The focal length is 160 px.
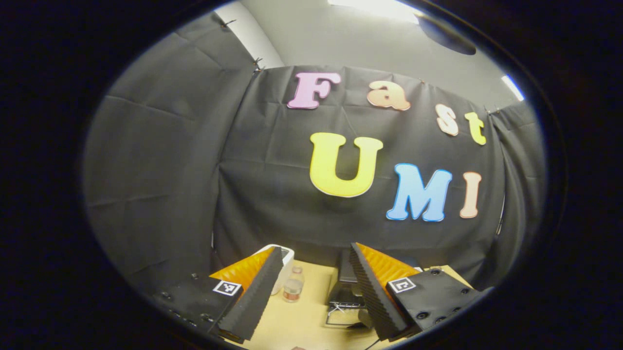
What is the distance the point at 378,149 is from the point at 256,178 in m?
0.65

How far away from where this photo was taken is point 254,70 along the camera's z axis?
0.86 metres

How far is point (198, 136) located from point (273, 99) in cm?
50.9

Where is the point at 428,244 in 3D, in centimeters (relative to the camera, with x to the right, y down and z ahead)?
(63.1, 41.1, 59.7)

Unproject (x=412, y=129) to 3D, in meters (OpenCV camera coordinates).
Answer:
(0.549, -0.304, 0.679)

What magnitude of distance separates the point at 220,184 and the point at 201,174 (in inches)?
6.49

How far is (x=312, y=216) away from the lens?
2.405ft

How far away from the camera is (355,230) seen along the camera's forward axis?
694 mm

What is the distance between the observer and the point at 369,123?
736 millimetres

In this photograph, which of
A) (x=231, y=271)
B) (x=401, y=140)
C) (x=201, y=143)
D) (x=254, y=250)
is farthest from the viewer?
(x=254, y=250)

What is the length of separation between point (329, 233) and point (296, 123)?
67.5cm

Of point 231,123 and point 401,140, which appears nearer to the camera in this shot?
point 401,140

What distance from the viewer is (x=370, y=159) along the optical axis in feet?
2.34

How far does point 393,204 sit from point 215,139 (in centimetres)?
98.4

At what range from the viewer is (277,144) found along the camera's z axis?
797mm

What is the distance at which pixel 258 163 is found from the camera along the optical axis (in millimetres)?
787

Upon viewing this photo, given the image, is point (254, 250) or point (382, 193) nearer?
point (382, 193)

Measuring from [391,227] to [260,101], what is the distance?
1.10 m

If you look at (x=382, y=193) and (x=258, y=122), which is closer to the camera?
(x=382, y=193)

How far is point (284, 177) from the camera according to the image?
76.7 centimetres

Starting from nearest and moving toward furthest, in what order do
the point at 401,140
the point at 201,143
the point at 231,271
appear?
1. the point at 231,271
2. the point at 201,143
3. the point at 401,140

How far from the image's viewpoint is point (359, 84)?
756mm

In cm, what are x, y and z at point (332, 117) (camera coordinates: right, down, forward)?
(11.1, -37.3, 77.8)
